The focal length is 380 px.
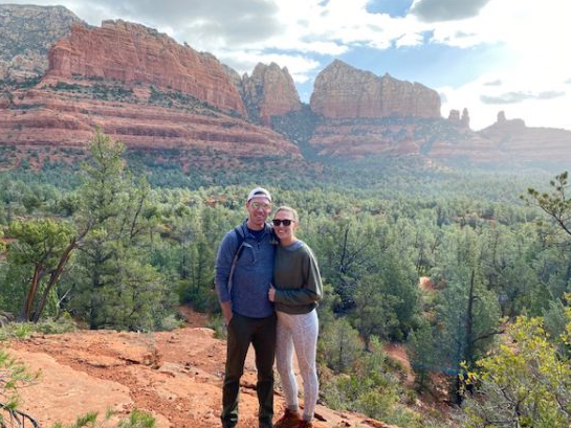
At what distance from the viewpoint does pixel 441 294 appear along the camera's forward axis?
62.2ft

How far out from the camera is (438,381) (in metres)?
16.7

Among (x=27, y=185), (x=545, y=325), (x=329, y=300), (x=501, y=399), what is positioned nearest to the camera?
(x=501, y=399)

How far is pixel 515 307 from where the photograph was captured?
69.4 ft

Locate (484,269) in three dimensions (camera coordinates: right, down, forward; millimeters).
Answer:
(12854, 3603, 24963)

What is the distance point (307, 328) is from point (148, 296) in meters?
10.7

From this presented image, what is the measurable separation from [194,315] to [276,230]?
1894cm

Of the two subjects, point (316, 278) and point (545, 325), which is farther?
point (545, 325)

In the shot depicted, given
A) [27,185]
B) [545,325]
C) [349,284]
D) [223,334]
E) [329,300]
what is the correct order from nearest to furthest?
1. [223,334]
2. [545,325]
3. [329,300]
4. [349,284]
5. [27,185]

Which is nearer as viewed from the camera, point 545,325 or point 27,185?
point 545,325

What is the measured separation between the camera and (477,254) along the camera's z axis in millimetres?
23603

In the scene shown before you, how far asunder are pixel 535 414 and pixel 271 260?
11.5 feet

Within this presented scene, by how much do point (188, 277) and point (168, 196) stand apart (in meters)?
28.2

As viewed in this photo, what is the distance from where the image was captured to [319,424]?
433 centimetres

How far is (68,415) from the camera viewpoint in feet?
13.1

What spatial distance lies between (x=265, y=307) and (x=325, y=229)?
26.8m

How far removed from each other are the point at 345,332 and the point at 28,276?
11752 millimetres

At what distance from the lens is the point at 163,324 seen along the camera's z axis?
562 inches

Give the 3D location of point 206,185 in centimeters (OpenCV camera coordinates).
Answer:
(-1486, -531, 7185)

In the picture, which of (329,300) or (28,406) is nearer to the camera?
(28,406)

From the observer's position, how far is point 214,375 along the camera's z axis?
624 cm

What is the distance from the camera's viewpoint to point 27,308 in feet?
37.6

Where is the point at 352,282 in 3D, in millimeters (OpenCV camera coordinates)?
(4190, 4277, 23986)
